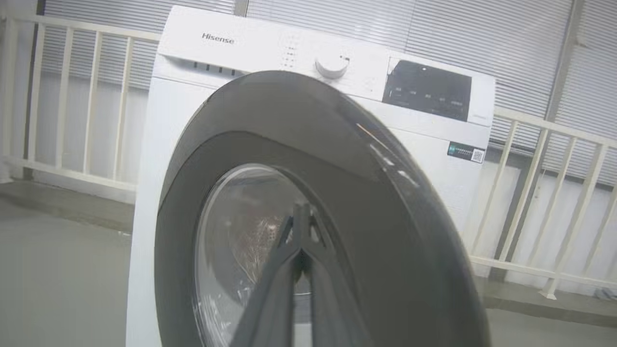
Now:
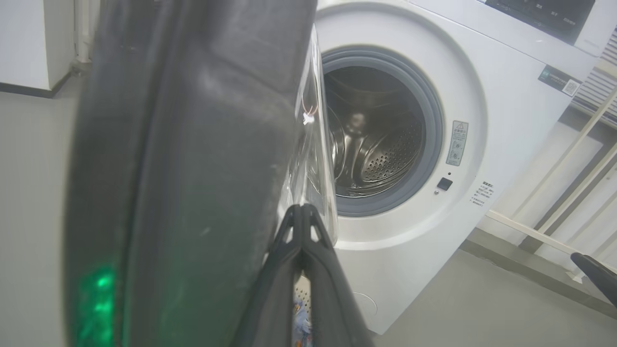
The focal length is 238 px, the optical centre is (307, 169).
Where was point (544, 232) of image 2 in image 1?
[505, 259]
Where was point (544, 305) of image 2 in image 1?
[535, 337]
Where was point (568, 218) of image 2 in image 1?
[519, 240]
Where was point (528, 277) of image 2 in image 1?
[509, 310]
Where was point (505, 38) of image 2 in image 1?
[410, 127]
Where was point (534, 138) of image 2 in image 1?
[464, 205]
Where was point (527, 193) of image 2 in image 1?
[476, 227]
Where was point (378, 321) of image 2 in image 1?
out of view
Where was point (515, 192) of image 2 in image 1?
[466, 228]
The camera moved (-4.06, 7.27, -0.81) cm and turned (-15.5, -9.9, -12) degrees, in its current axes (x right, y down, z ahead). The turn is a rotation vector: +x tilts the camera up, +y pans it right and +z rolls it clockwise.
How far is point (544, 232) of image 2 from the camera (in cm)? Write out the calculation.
In image 1: (505, 259)
Lens distortion: too large to triangulate
Estimated depth ≈ 123.8 cm
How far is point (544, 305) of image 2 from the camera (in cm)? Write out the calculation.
In image 1: (535, 337)
Lens distortion: too large to triangulate
Estimated depth ≈ 100.1 cm
